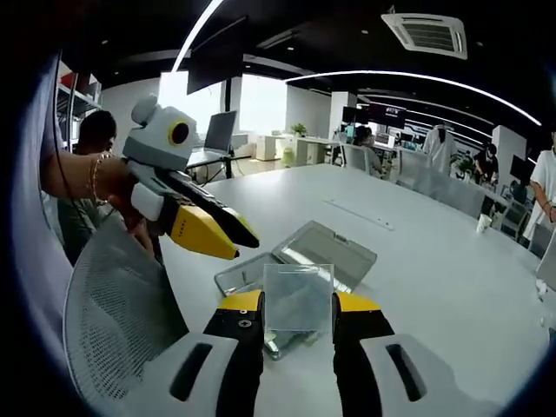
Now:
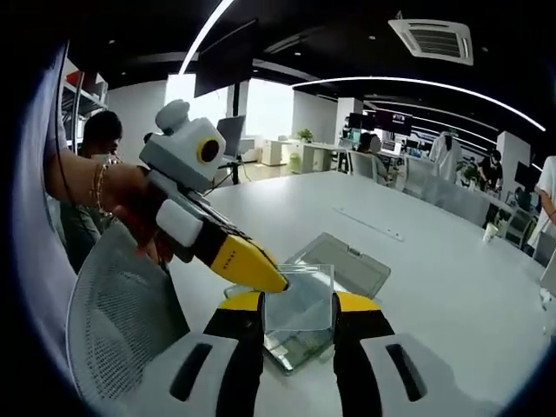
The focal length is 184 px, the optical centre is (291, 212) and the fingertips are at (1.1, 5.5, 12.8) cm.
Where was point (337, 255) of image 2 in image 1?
[324, 242]
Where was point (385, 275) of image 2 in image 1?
[371, 261]
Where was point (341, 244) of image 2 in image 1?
[328, 231]
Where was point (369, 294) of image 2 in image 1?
[355, 280]
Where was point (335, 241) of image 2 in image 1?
[322, 228]
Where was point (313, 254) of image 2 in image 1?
[301, 242]
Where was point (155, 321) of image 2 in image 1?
[151, 314]
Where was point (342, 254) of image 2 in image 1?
[329, 240]
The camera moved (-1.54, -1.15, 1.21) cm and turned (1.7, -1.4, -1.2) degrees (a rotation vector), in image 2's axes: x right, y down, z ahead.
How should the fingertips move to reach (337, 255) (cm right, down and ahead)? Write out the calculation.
Match in image 1: (324, 242)
Lens distortion: small
Corrected for the turn = (324, 242) rotated by (-1.7, 1.4, 1.2) degrees = (328, 249)
Shift in x = 328 - 337 = -9 px, too small to triangulate
Depth ~ 33.4 cm
Right of the camera ~ 8.7 cm
Down from the camera ~ 8.3 cm
Offset = (right, down, depth) - fingertips = (8.7, 8.3, 33.4) - (1.1, 5.5, 12.8) = (7.6, 2.8, 20.6) cm
Is that point where the fingertips would close? no
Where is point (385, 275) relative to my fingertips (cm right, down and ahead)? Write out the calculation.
Match in image 1: (371, 261)
Lens distortion: too large to triangulate
Depth ~ 27.2 cm
Right of the camera ~ 16.0 cm
Down from the camera ~ 10.9 cm
Offset = (right, down, depth) - fingertips = (16.0, 10.9, 27.2) - (1.1, 5.5, 12.8) = (14.9, 5.4, 14.4) cm
Is that point where the fingertips would close? no
